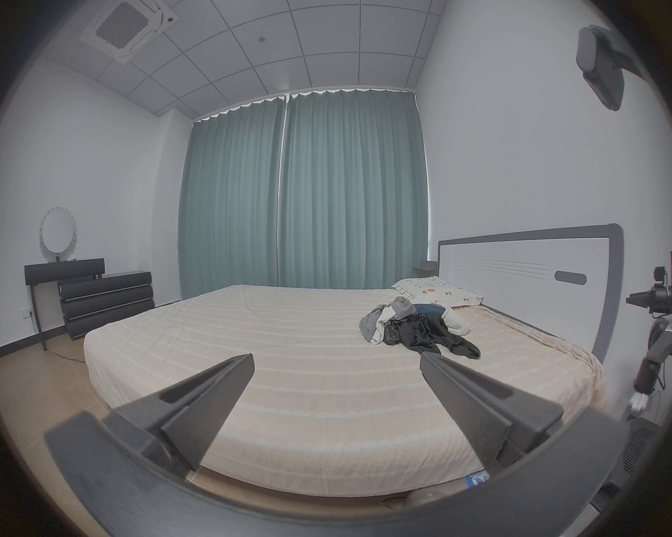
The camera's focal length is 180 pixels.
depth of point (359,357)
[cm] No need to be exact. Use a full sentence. The distance between the lens and point (359,357) is 55 cm.
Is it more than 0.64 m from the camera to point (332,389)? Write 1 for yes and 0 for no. 0
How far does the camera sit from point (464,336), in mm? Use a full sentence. Along the camera's viewing axis, point (464,336) is 633 mm out.
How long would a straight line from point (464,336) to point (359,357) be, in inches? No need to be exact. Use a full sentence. The distance from point (464,336) to point (359,357) is 18 in.
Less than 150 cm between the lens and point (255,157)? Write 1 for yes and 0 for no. 0
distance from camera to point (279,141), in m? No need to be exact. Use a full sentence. Point (279,141) has a depth from the camera of 1.91 m.
